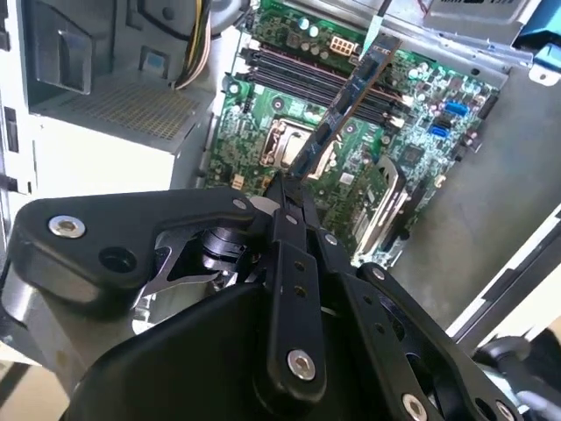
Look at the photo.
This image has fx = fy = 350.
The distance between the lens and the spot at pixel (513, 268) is 24.0 centimetres.
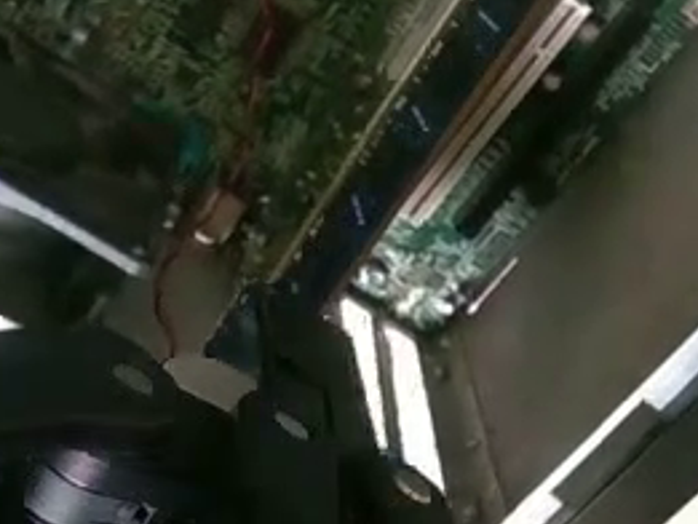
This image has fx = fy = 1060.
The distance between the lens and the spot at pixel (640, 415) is 23.7 centimetres.
